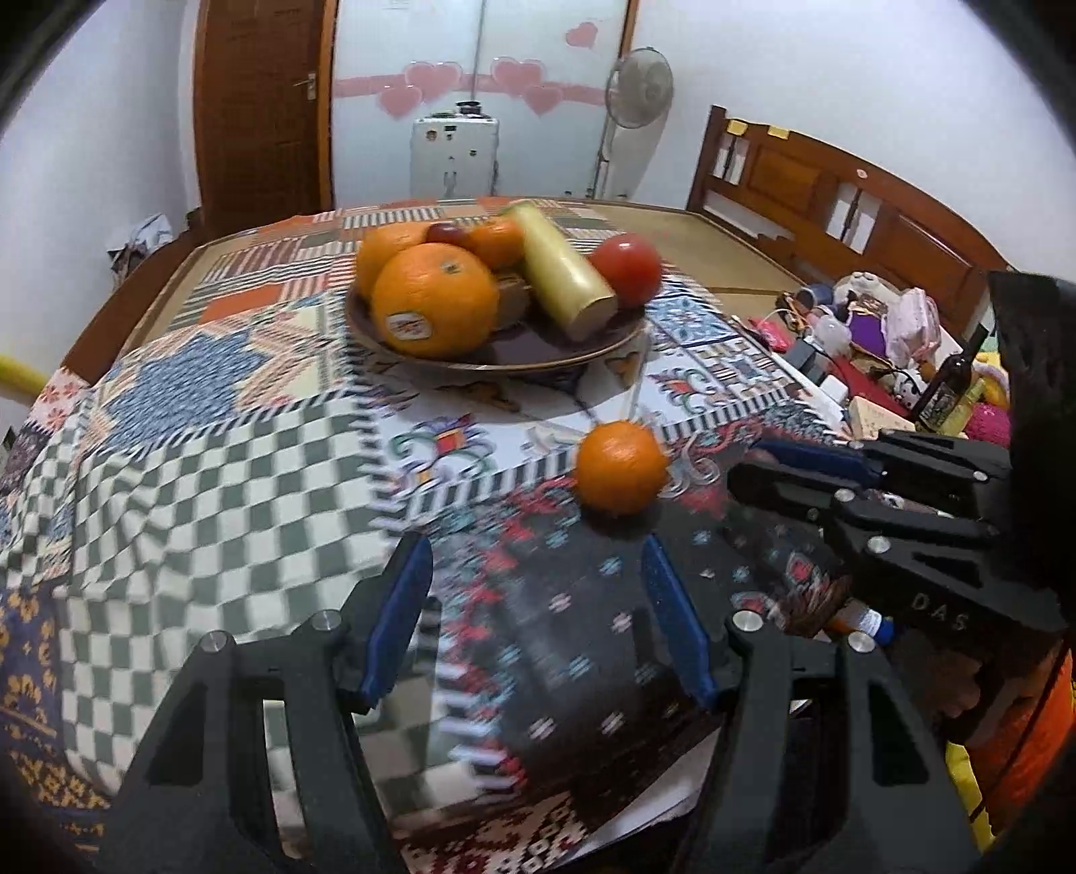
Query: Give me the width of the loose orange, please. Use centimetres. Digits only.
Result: 3.5
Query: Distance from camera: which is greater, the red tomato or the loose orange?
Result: red tomato
